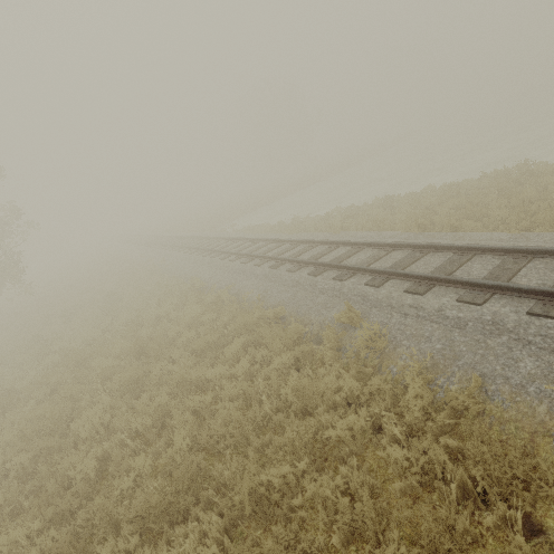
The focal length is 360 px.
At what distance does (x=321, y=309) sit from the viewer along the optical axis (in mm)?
8550

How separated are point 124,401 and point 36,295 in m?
23.3

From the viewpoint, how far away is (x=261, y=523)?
4804mm

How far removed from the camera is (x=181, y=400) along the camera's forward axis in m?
7.69

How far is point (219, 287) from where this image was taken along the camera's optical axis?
45.2ft

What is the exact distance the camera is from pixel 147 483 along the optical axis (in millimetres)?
5698

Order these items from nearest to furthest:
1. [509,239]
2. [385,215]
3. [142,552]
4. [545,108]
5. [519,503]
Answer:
[519,503], [142,552], [509,239], [385,215], [545,108]

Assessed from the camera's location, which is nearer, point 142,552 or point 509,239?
point 142,552

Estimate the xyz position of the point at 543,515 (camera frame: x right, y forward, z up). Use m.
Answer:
(2.73, 3.62, -2.42)

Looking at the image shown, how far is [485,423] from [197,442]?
4549mm

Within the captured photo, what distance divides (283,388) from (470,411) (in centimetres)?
324

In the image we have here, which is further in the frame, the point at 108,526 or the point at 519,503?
the point at 108,526

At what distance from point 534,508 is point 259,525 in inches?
121

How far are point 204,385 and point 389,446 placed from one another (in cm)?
456

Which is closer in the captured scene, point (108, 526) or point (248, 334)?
point (108, 526)

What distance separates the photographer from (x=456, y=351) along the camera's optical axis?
547 cm

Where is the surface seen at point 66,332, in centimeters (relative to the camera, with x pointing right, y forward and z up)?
(-874, 1587, -224)

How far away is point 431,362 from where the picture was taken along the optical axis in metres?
5.54

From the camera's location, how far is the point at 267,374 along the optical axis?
7463 millimetres

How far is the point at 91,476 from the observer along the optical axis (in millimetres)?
6371

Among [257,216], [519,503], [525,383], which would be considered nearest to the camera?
[519,503]

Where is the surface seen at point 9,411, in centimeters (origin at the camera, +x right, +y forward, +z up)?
(-677, 991, -338)
